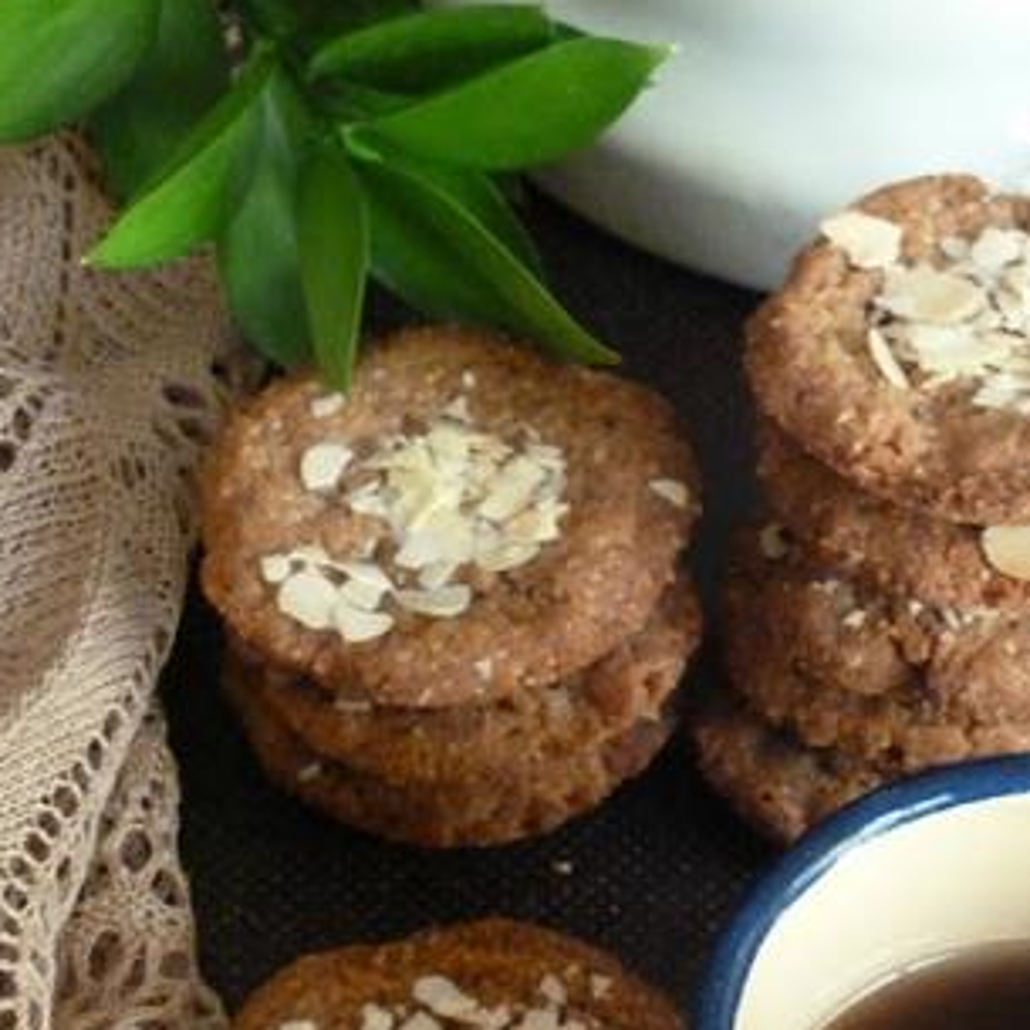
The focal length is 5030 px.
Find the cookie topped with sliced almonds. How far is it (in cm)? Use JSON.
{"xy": [444, 518], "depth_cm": 65.6}
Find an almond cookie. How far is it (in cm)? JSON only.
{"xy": [832, 775], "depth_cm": 66.7}
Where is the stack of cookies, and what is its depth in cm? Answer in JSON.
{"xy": [967, 498], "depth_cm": 62.6}
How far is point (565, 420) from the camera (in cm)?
67.2
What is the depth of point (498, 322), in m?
0.68
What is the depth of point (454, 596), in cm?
64.6
